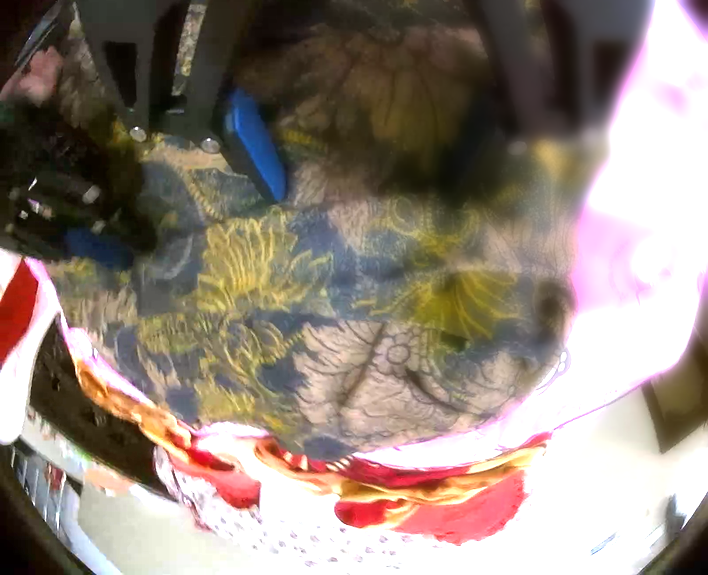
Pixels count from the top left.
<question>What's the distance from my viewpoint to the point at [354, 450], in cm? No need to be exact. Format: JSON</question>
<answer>{"result_cm": 16}</answer>
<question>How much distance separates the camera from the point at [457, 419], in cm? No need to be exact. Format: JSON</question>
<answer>{"result_cm": 13}</answer>
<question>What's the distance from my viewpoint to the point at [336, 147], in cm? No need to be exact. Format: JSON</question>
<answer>{"result_cm": 10}</answer>
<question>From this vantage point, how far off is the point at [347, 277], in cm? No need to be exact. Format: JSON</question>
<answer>{"result_cm": 12}</answer>
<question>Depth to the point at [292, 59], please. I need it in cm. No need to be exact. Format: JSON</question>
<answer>{"result_cm": 8}</answer>
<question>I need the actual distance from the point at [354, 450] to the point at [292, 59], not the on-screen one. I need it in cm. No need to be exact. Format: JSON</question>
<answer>{"result_cm": 22}</answer>
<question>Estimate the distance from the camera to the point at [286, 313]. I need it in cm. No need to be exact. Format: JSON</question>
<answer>{"result_cm": 13}</answer>
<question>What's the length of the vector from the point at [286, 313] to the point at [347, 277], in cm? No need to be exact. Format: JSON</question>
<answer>{"result_cm": 4}</answer>
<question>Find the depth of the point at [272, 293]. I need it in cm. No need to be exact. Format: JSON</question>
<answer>{"result_cm": 13}</answer>
